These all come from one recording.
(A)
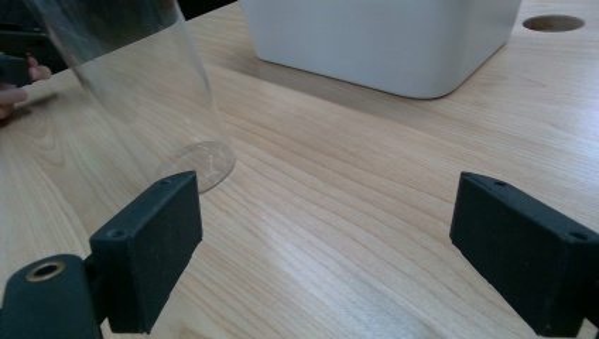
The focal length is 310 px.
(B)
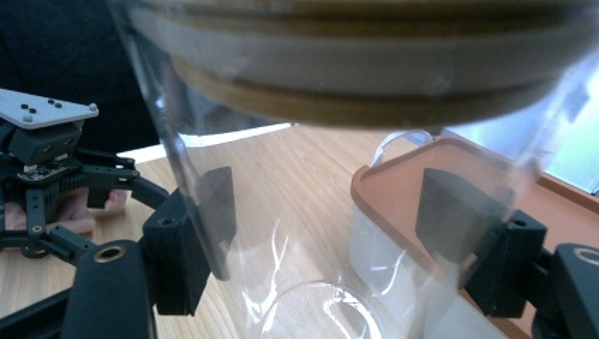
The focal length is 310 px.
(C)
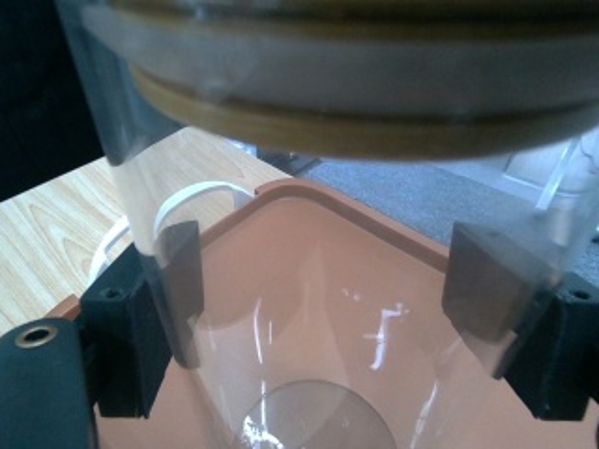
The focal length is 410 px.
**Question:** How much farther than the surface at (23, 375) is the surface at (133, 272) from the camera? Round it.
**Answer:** About 2 centimetres

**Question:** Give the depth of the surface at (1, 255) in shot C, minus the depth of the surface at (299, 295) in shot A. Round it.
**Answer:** 20 centimetres

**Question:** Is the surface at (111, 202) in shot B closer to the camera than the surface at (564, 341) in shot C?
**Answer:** No

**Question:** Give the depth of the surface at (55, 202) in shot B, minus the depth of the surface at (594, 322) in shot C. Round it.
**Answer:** 19 centimetres

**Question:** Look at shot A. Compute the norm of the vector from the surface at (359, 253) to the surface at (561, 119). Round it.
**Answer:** About 17 centimetres

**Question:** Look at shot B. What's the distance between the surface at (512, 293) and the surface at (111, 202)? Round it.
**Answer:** About 34 centimetres

